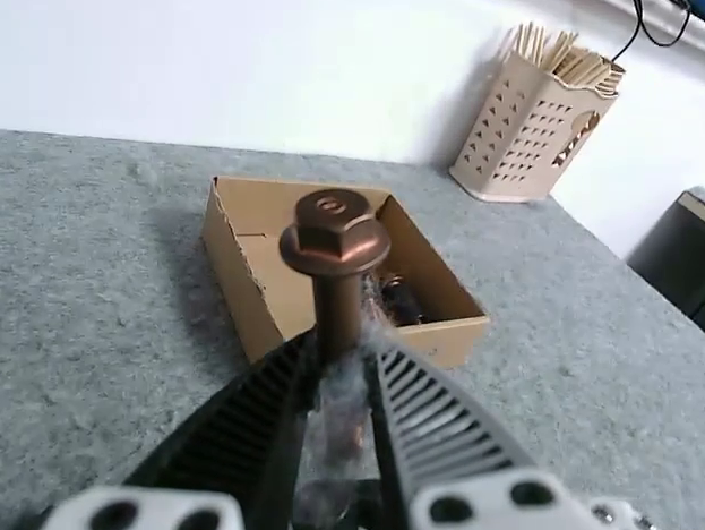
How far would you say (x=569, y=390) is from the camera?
1.310 feet

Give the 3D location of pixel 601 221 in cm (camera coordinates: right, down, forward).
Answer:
(47.9, -8.4, 98.2)

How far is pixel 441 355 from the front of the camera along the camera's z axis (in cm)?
34.5

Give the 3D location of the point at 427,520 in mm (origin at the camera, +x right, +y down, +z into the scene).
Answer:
(10, 36, 72)

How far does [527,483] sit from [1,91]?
438 millimetres

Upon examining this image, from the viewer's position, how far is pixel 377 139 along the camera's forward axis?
1.911 feet

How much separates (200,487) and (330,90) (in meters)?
0.476

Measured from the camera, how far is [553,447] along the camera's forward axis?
1.134 ft

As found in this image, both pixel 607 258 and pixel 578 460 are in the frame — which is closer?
pixel 578 460

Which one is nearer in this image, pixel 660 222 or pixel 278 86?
pixel 278 86

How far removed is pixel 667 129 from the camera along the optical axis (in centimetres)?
87.1

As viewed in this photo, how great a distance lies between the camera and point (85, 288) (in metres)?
0.305

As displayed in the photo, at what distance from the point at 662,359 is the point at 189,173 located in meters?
0.468

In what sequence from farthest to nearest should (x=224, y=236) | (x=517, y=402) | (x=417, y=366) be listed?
(x=517, y=402)
(x=224, y=236)
(x=417, y=366)

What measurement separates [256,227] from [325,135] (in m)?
0.189

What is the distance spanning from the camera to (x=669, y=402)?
1.428 feet

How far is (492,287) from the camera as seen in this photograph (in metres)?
0.479

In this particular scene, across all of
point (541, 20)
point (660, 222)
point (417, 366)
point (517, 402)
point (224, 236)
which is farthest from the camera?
point (660, 222)

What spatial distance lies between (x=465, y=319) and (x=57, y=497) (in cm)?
23.8

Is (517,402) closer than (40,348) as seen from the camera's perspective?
No

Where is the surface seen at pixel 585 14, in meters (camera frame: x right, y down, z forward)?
(0.280, -0.301, 0.612)

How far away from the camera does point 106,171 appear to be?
1.307ft

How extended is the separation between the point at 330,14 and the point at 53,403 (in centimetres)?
37.8
